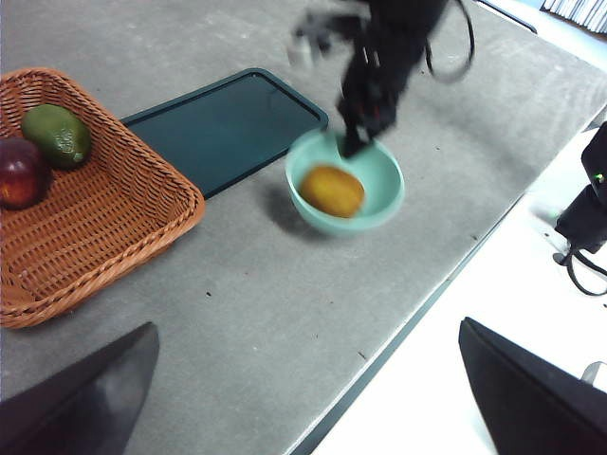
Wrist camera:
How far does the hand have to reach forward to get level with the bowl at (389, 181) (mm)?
~361mm.
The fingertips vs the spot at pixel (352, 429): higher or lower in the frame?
Higher.
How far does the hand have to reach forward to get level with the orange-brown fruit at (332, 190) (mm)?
~338mm.
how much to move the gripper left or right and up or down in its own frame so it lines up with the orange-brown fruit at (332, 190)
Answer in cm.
Right: 2.2cm, down: 5.1cm.
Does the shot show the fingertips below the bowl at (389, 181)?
Yes.
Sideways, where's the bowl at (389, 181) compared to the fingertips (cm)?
Right: 8.6cm.
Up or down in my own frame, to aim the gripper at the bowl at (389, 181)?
Down.
